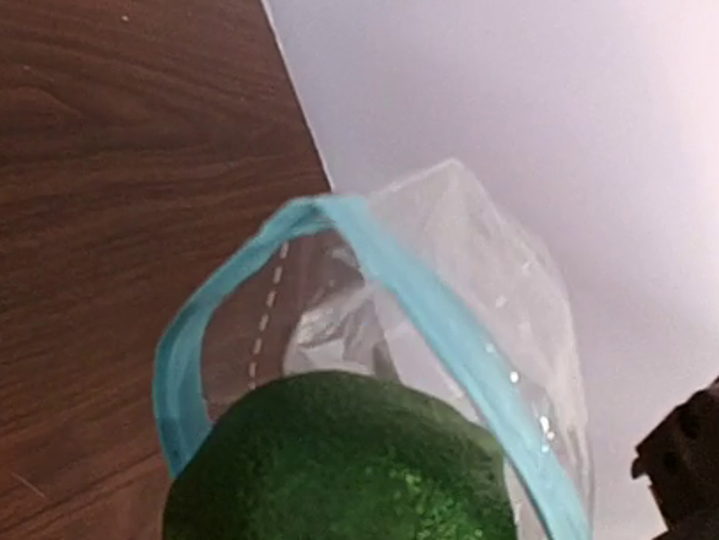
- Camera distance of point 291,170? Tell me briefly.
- In camera coordinates, point 291,170 has a depth of 0.474 metres.
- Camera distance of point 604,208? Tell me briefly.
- In camera coordinates, point 604,208 has a depth of 0.509 metres.
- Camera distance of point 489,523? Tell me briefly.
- In camera coordinates, point 489,523 has a depth of 0.078 metres.
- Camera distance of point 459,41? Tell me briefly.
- In camera coordinates, point 459,41 has a depth of 0.531 metres.
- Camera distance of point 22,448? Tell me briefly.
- In camera coordinates, point 22,448 has a depth of 0.192 metres.
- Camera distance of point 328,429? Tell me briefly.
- In camera coordinates, point 328,429 has a depth of 0.080 metres.
